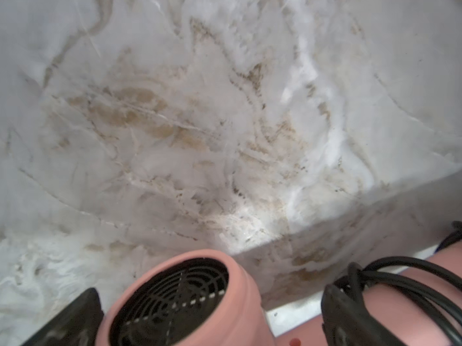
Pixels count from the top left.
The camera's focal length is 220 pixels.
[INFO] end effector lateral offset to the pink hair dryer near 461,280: right by 12.6 centimeters
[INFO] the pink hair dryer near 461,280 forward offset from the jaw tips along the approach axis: 1.3 centimeters
